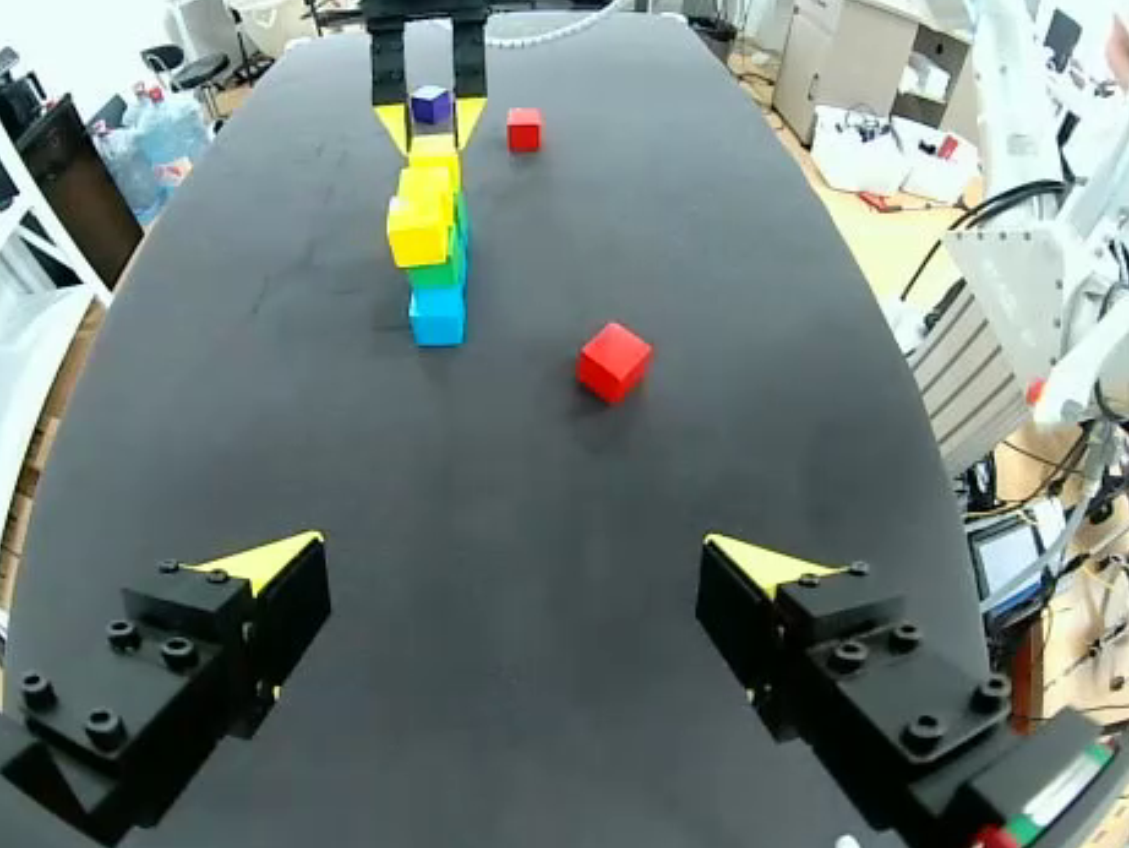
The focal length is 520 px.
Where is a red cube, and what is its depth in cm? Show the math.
Position in the image: (615, 356)
Edge pixels: (587, 387), (637, 336)
Span in pixels = √((637 − 587)² + (387 − 336)²) = 71 px
Real span ≈ 4.2 cm
Distance from the camera = focal length × real span / span in pixels = 520 × 4.2 / 71 = 30.8 cm
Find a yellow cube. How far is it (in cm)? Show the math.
Position in the image: (420, 234)
Edge pixels: (387, 235), (448, 225)
Span in pixels = √((448 − 387)² + (235 − 225)²) = 62 px
Real span ≈ 3.5 cm
Distance from the camera = focal length × real span / span in pixels = 520 × 3.5 / 62 = 29.4 cm
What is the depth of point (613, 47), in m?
0.63
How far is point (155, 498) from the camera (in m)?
0.28
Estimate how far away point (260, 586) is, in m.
0.08
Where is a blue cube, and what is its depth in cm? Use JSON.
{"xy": [434, 307], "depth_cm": 31.8}
